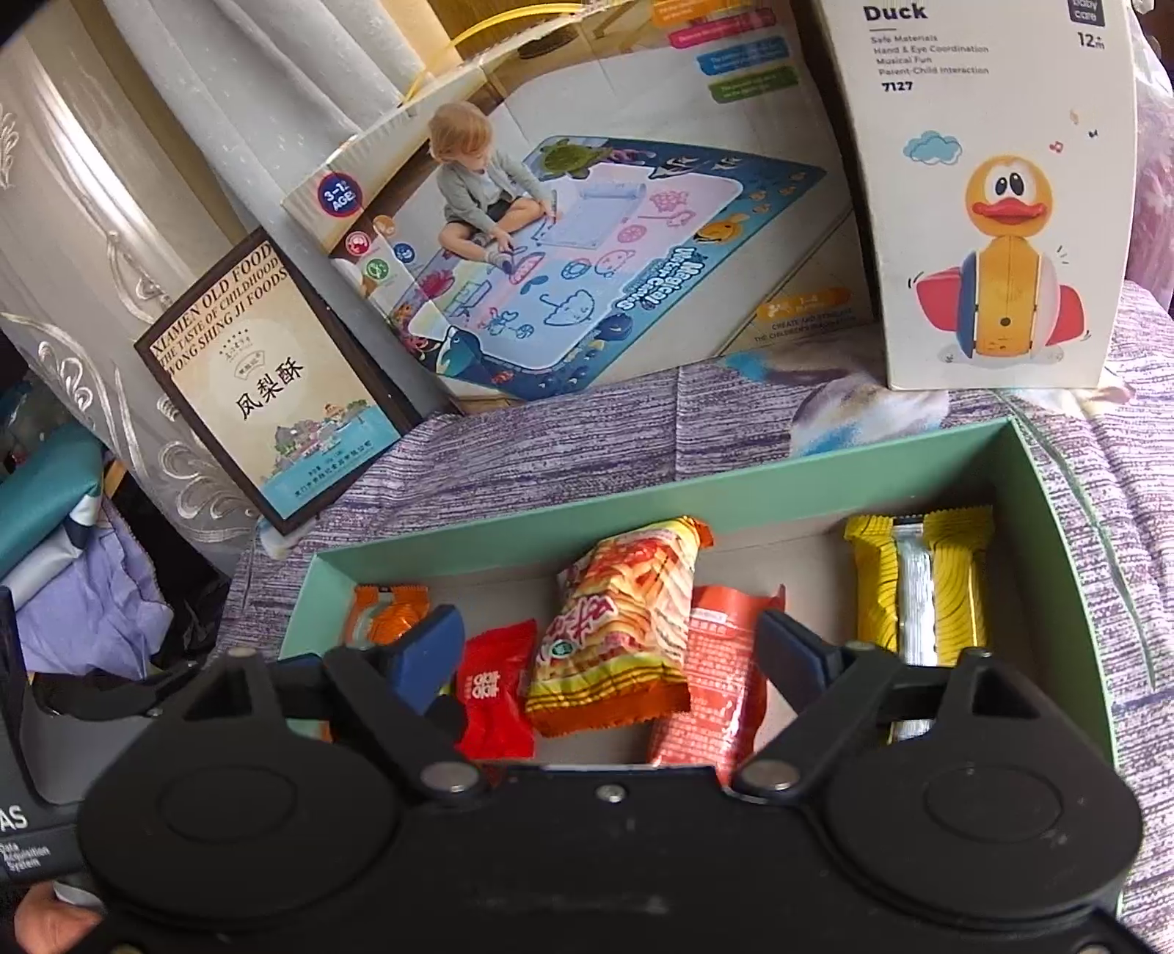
> Width of the orange snack pack at (609, 664) please.
The real-world width of the orange snack pack at (609, 664) is close to 2.1 in.
> How far into the scene is the orange snack pack at (609, 664), counting from the camera?
The picture puts the orange snack pack at (609, 664) at a depth of 7.5 in.
